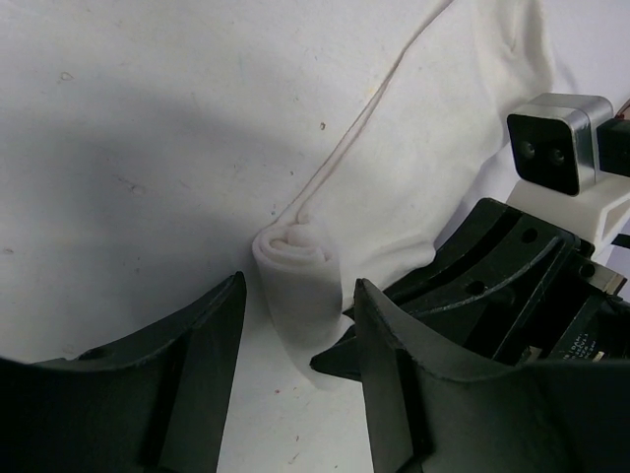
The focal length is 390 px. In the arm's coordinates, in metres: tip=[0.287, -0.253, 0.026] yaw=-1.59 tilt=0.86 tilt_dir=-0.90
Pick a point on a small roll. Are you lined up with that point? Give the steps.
Small roll: at (295, 261)
Spot straight below the gripper: (298, 284)
Offset right in the image ≈ 0.000 m
Offset up in the image ≈ 0.009 m
Image right, in the arm's axes = (cos(yaw), sin(yaw)) = (cos(-1.59), sin(-1.59)) = (-0.019, -1.000)
Image up, in the arm's axes = (-sin(yaw), cos(yaw)) = (1.000, -0.019)
Move = offset right × image right + offset up × image up = 0.000 × (-0.019, -1.000) + 0.009 × (1.000, -0.019) = (0.009, 0.000) m
Target = tip + move = (0.287, -0.253) + (0.009, 0.000) = (0.296, -0.253) m
Distance to move = √(0.009² + 0.000²) = 0.009 m
Lined up (within 0.02 m)? 0.009 < 0.02, so yes
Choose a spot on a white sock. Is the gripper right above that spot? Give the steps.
White sock: at (413, 168)
Spot straight below the gripper: (298, 284)
Offset right in the image ≈ 0.086 m
Offset up in the image ≈ 0.033 m
Image right, in the arm's axes = (cos(yaw), sin(yaw)) = (cos(-1.59), sin(-1.59)) = (-0.019, -1.000)
Image up, in the arm's axes = (-sin(yaw), cos(yaw)) = (1.000, -0.019)
Move = offset right × image right + offset up × image up = 0.086 × (-0.019, -1.000) + 0.033 × (1.000, -0.019) = (0.031, -0.087) m
Target = tip + move = (0.287, -0.253) + (0.031, -0.087) = (0.318, -0.340) m
Distance to move = √(0.031² + (-0.087)²) = 0.092 m
Lined up (within 0.02 m)? 0.092 ≥ 0.02, so no
